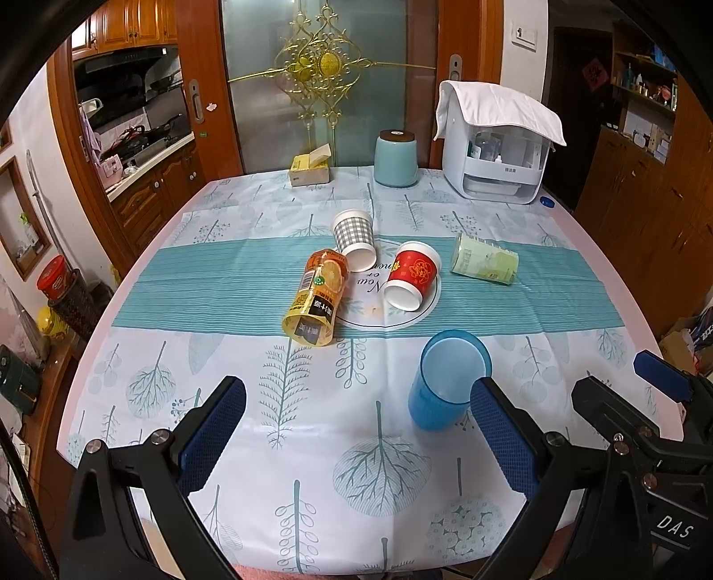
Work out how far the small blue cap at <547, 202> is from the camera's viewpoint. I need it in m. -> Maybe 0.614 meters.
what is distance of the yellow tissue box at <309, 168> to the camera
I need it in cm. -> Its depth is about 63.0 centimeters.
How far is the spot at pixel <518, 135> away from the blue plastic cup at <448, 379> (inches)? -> ~24.2 inches
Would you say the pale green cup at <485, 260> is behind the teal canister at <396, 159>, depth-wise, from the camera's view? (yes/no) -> No.
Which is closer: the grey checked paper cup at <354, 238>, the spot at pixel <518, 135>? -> Looks like the grey checked paper cup at <354, 238>.
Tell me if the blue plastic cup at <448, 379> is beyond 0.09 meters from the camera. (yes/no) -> Yes.
